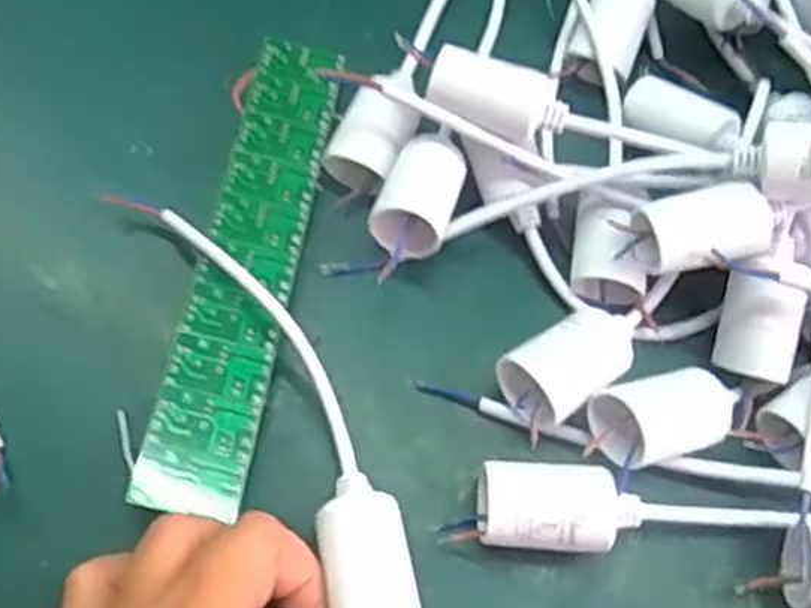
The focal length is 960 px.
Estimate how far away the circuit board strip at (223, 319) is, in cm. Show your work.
Opposite edges: (307, 47), (180, 511)
True size ≈ 18.5 cm
Size in pixels = √((307 - 180)² + (511 - 47)²) = 481 px
Depth = focal length × true size / size in pixels = 960 × 18.5 / 481 = 36.9 cm
